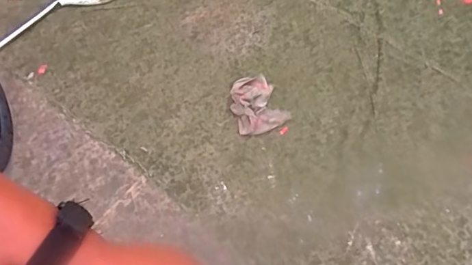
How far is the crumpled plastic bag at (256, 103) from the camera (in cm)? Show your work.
Opposite edges: (246, 77), (266, 132)
True size ≈ 17.7 cm
Size in pixels = √((266 - 246)² + (132 - 77)²) = 59 px
Focal length ≈ 420 px
Distance from the camera = focal length × true size / size in pixels = 420 × 17.7 / 59 = 126.0 cm
